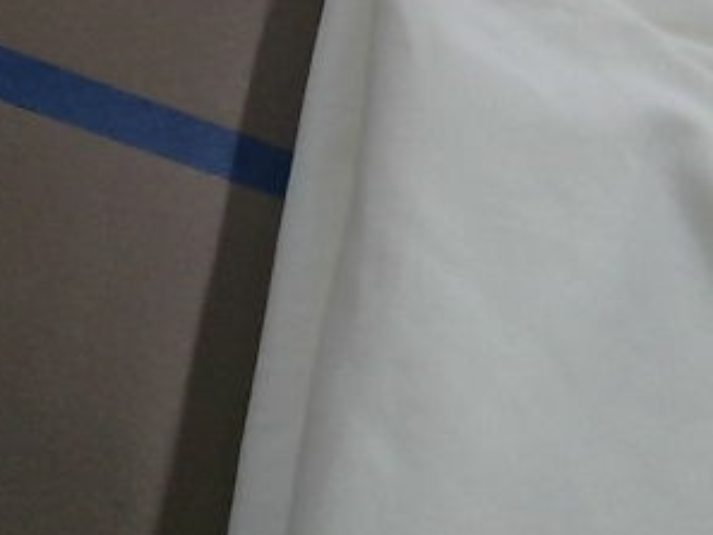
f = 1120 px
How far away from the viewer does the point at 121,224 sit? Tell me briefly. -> Roughly 7.6 in.
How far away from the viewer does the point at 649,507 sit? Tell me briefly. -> Roughly 9.0 in.
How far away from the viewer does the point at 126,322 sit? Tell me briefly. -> Roughly 7.4 in.
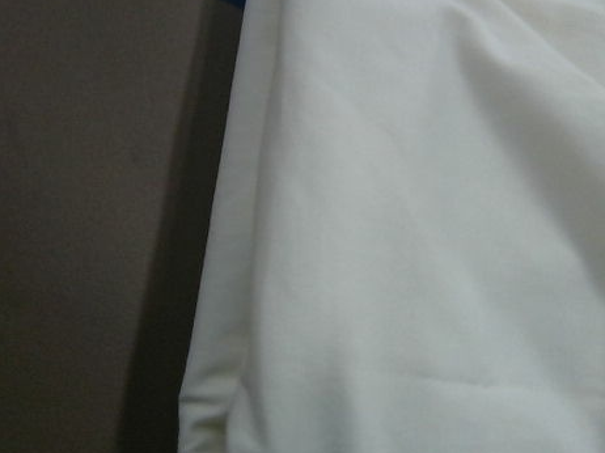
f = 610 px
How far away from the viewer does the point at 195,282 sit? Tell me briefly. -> Roughly 7.1 in.
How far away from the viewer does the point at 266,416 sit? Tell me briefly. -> Roughly 6.2 in.
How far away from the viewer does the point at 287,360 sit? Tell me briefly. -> Roughly 6.4 in.
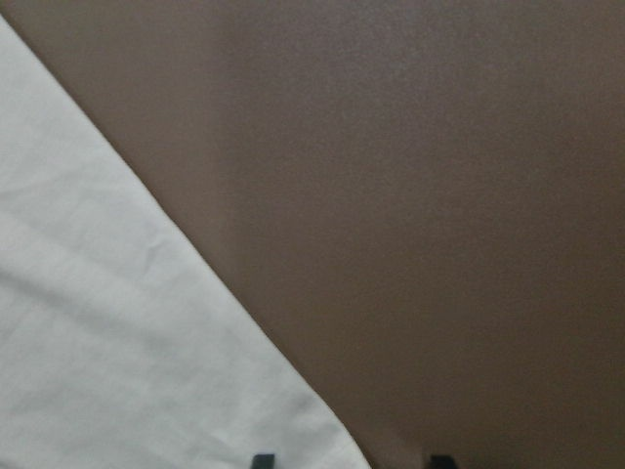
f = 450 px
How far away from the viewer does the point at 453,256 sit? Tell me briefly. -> Roughly 5.9 in.
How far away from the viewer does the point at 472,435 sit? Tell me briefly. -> Roughly 5.9 in.
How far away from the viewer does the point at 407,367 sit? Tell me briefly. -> Roughly 6.0 in.
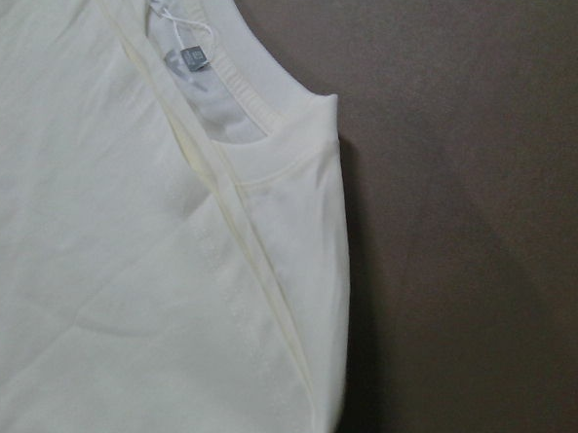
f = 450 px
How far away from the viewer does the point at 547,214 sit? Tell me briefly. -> Roughly 7.0 in.
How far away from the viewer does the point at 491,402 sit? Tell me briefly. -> Roughly 6.8 in.
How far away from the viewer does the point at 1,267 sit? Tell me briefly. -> Roughly 10.9 in.
